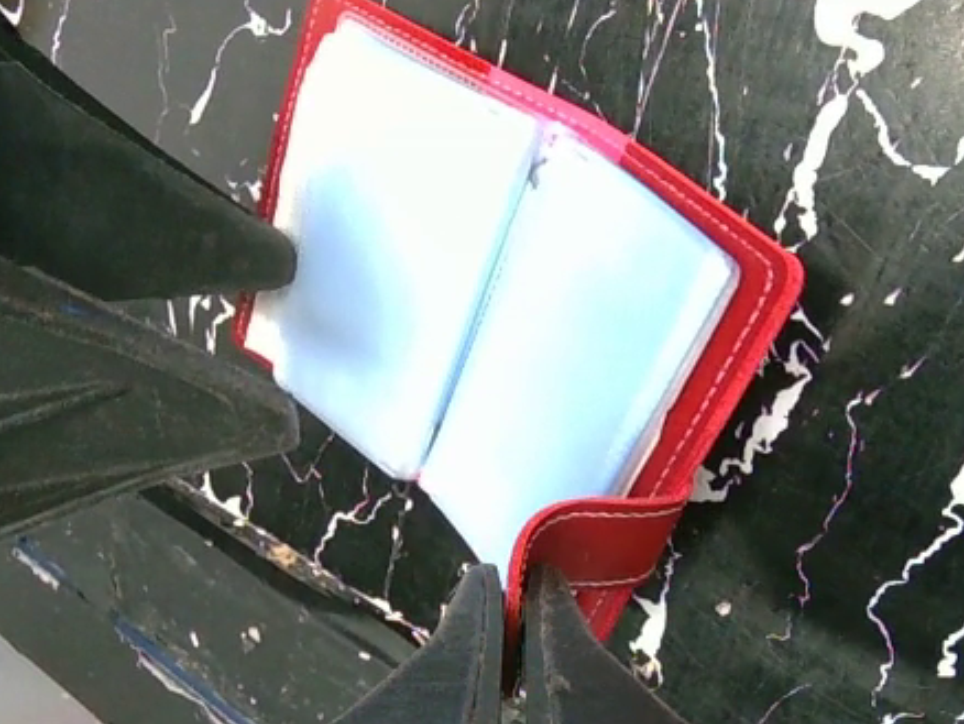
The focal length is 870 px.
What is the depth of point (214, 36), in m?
0.240
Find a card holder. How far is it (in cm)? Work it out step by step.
Location: (494, 436)
Edges: (384, 467), (576, 105)
Span in pixels = √((576 - 384)² + (467 - 105)²) = 410 px
Actual span ≈ 9.9 cm
Depth = focal length · actual span / span in pixels = 870 · 9.9 / 410 = 21.0 cm
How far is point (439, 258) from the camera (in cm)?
20.0
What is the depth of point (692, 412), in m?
0.166
